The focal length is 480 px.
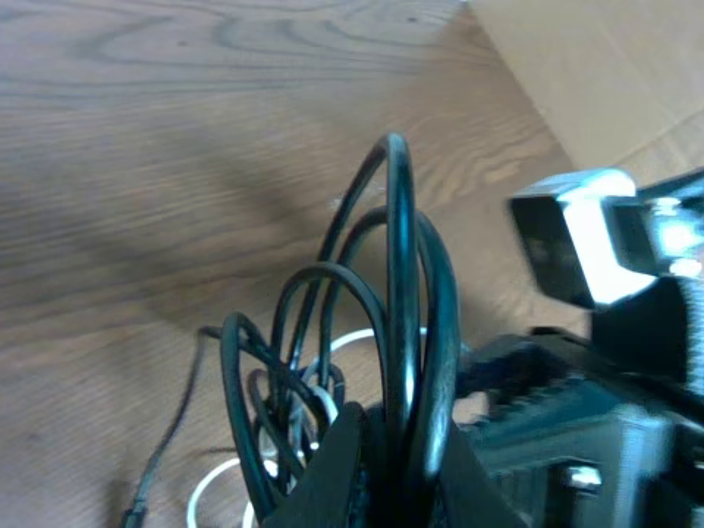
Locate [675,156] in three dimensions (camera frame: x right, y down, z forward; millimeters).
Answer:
(521, -174, 715)

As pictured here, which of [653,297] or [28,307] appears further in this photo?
[28,307]

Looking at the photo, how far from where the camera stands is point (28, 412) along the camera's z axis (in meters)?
0.305

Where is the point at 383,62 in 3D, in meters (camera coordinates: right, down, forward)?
(0.045, -0.280, 0.659)

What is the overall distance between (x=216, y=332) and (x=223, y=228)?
96mm

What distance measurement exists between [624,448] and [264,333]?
1.045 ft

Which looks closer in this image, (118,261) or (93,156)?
(118,261)

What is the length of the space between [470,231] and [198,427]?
393mm

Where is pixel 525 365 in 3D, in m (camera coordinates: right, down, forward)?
(0.065, 0.038, 0.172)

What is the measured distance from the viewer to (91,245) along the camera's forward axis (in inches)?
14.37

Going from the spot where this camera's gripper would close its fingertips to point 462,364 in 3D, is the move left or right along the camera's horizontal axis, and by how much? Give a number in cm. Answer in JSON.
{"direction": "right", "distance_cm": 3.3}

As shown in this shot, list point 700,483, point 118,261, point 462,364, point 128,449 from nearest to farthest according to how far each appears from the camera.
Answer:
point 700,483
point 462,364
point 128,449
point 118,261

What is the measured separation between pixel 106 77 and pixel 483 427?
440mm

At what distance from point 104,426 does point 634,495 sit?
311mm

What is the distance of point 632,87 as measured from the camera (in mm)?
727

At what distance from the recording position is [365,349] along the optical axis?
44.4cm

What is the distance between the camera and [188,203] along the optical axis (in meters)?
0.419

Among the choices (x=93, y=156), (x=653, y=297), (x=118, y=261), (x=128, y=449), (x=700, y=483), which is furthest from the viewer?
(x=93, y=156)

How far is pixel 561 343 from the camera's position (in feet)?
0.587

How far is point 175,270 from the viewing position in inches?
15.25

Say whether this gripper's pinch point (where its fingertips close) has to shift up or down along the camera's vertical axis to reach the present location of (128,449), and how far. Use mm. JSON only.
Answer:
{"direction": "down", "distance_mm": 86}

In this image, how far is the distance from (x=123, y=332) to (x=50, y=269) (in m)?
0.064

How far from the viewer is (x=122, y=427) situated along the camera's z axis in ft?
1.066

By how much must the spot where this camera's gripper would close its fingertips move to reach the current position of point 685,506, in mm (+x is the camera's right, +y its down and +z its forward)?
(78, 29, 20)

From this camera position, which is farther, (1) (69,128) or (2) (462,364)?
(1) (69,128)

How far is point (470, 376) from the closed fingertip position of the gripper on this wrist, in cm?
8.2

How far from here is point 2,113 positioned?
375 mm
